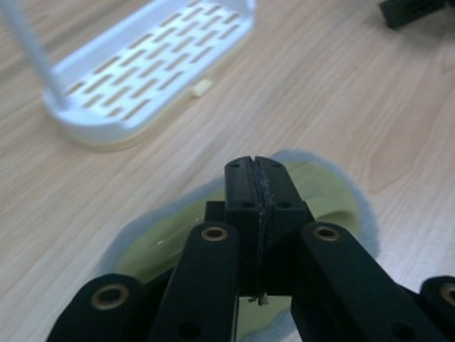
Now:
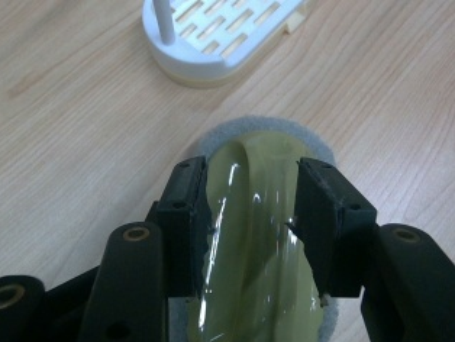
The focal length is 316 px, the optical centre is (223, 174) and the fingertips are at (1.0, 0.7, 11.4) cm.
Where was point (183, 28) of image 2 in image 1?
[89, 98]
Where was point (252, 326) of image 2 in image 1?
out of view
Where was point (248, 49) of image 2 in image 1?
[149, 112]
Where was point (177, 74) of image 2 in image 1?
[81, 140]
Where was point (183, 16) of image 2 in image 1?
[92, 89]
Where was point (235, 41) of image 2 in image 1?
[138, 105]
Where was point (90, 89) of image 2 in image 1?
out of view
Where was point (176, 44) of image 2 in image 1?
[72, 110]
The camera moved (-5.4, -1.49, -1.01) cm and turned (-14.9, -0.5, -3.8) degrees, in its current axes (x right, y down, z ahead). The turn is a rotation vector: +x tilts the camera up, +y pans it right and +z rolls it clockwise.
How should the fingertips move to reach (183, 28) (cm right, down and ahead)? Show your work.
In image 1: (89, 98)
Lens distortion: small
Without the rotation = (89, 98) rotated by (14.9, 0.5, 3.8) degrees = (87, -7)
Disparity in x = 87 − 183 = -96 px
Pixels from centre = 87 − 223 = -136 px
Depth = (focal length × move right − pixels from centre × move ahead) / disparity = (316 × (-5.4) − (-136) × (-1.01)) / (-96) = (-1706.4 − 137.36) / (-96) = -1843.76 / (-96) = 19.2 cm
Right of the camera = (x − centre x) × depth / focal length = (183 − 223) × 19.2 / 316 = -2.4 cm
Down from the camera = (y − centre y) × depth / focal length = (28 − 174) × 19.2 / 316 = -8.9 cm
From the fingertips = (right, down, depth) − fingertips = (-2.4, -8.9, 19.2) − (1.0, 0.7, 11.4) = (-3.4, -9.6, 7.8) cm
Would closing now pinch that exact spot? no
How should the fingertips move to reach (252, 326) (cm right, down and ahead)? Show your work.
In image 1: out of view, so can't triangulate
Depth ≈ 10.2 cm
Right of the camera = (x − centre x) × depth / focal length = (252 − 223) × 10.2 / 316 = 0.9 cm
Down from the camera = (y − centre y) × depth / focal length = (326 − 174) × 10.2 / 316 = 4.9 cm
From the fingertips = (right, down, depth) − fingertips = (0.9, 4.9, 10.2) − (1.0, 0.7, 11.4) = (-0.1, 4.2, -1.2) cm
Would closing now pinch that exact spot? no
